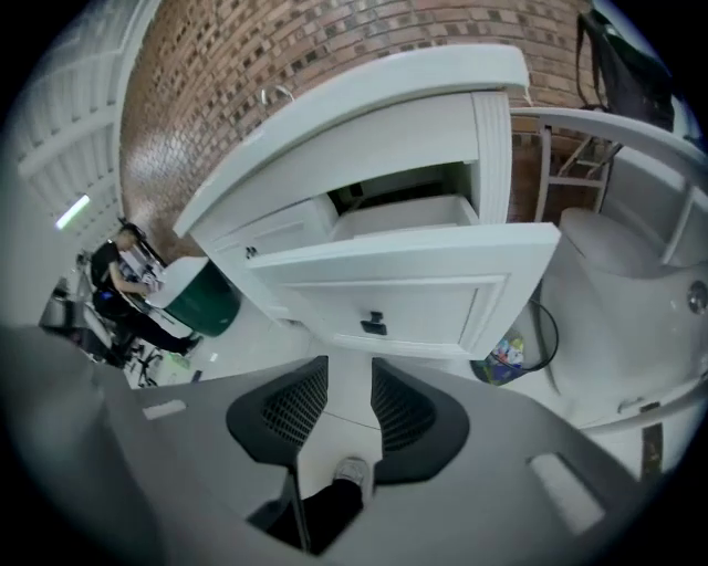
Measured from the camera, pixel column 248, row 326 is 45.6 in away.
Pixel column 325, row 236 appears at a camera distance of 14.1 in.
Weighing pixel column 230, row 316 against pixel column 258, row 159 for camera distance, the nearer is pixel column 258, row 159.
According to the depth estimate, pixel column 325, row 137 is 8.2 in from the camera.
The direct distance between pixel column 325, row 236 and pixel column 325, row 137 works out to 7.6 in.
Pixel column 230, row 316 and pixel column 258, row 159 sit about 59.4 in from each other.
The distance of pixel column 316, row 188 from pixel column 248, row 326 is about 50.1 in.
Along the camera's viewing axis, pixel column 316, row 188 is 11.1 in out.
